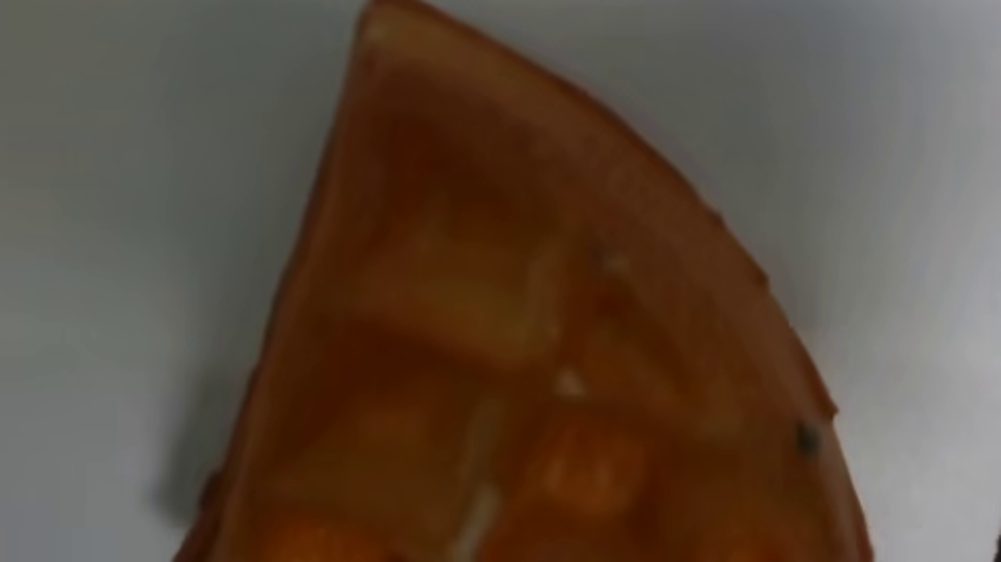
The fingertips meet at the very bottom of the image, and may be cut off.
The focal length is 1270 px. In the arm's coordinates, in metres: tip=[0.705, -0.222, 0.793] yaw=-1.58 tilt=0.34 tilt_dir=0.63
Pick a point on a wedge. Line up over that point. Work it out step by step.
Wedge: pixel (538, 458)
Where the gripper would land: (497, 512)
Gap right in the picture ≈ 0.004 m
Gap up in the picture ≈ 0.006 m
Picture right, in the arm's axes = (cos(yaw), sin(yaw)) = (cos(-1.58), sin(-1.58)) = (-0.009, -1.000)
Picture up, in the arm's axes = (-sin(yaw), cos(yaw)) = (1.000, -0.009)
Move = gap right × picture right + gap up × picture up = 0.004 × (-0.009, -1.000) + 0.006 × (1.000, -0.009) = (0.006, -0.004) m
Goal = tip + move = (0.705, -0.222) + (0.006, -0.004) = (0.711, -0.226) m
Distance to move = √(0.006² + (-0.004)²) = 0.007 m
Lined up to begin with (within 0.02 m)? 0.007 < 0.02, so yes
